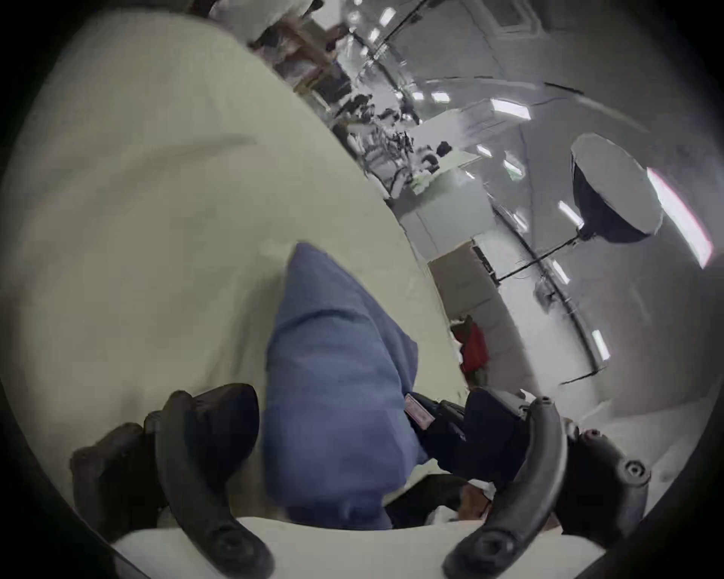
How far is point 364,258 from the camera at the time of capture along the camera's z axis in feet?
1.267

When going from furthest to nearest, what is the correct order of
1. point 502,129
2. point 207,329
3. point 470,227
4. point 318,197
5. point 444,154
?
point 502,129, point 470,227, point 444,154, point 318,197, point 207,329

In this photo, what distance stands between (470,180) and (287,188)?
345.6 cm

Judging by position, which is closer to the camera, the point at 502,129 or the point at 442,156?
the point at 442,156

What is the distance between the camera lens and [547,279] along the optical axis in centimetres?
522.1

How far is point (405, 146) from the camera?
2.395m

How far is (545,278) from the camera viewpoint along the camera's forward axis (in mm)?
5281

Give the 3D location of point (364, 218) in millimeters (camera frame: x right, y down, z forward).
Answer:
(6, -181, 525)

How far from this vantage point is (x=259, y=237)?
171 millimetres

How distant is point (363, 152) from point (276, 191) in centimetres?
376.9

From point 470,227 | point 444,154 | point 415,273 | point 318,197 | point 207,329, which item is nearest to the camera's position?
point 207,329

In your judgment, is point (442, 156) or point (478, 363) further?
point (442, 156)

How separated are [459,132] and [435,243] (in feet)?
12.560

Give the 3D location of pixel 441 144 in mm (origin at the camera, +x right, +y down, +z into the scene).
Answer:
(1135, -2093, 2483)

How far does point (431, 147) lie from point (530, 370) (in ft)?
19.354

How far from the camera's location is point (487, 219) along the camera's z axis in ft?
10.367

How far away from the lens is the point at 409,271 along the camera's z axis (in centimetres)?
73.6

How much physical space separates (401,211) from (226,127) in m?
3.498

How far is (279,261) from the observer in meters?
0.183

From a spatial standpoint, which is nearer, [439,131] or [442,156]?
[442,156]

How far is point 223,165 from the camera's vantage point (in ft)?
0.517

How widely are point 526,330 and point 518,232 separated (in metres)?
3.636

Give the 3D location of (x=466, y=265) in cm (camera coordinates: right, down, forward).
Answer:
(67.7, -16.1, 129.4)
